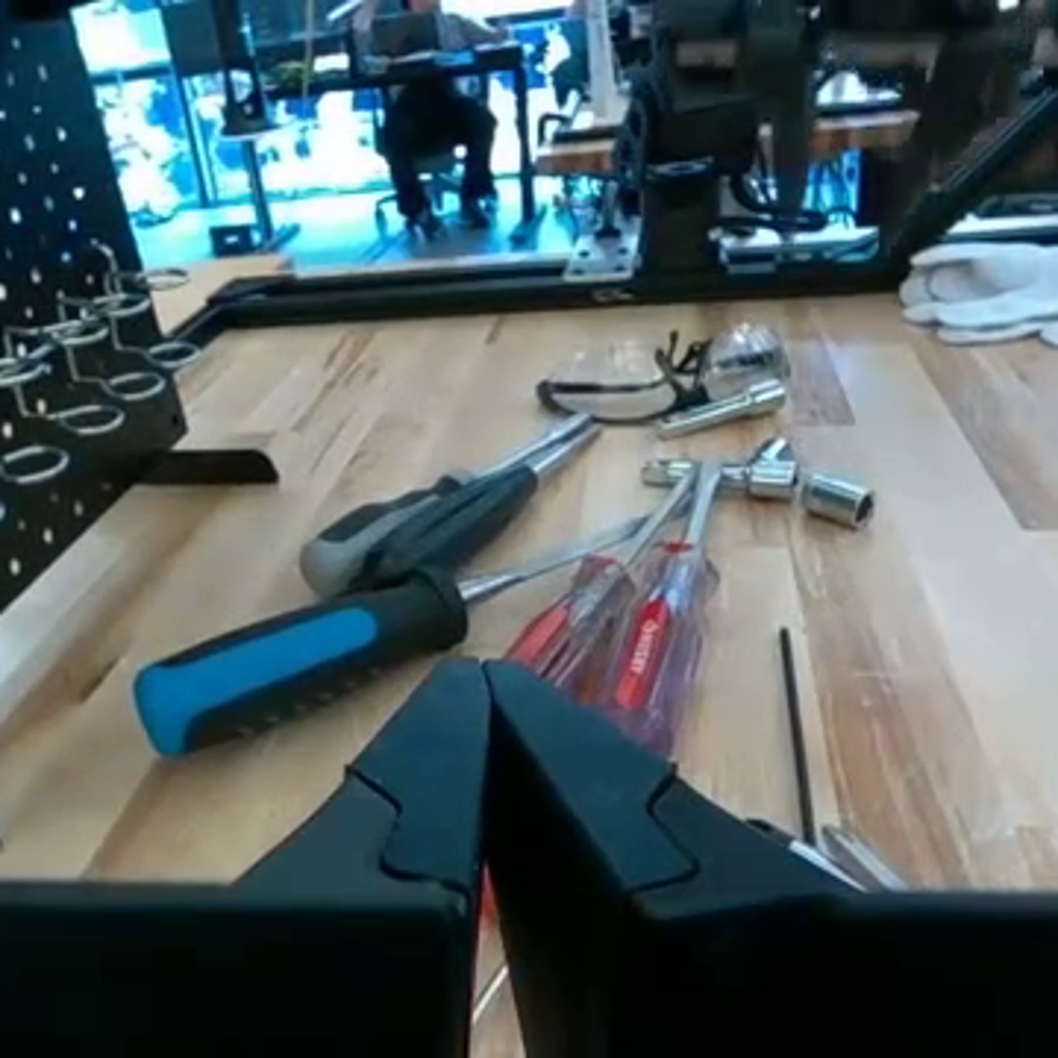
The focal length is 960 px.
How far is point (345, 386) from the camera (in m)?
0.648
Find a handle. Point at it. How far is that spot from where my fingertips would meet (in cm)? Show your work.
Where the fingertips would meet: at (481, 705), depth ≈ 11.0 cm
Handle: at (271, 671), depth ≈ 33.0 cm
Ahead = object depth − fingertip depth = 33.0 − 11.0 = 22.0 cm
Right of the fingertips ≈ -5.2 cm
Down from the fingertips ≈ 2.7 cm
Total distance = √(ahead² + right² + down²) = √(22.0² + (-5.2)² + 2.7²) = 22.8 cm
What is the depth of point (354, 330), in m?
0.743
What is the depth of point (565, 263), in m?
0.779
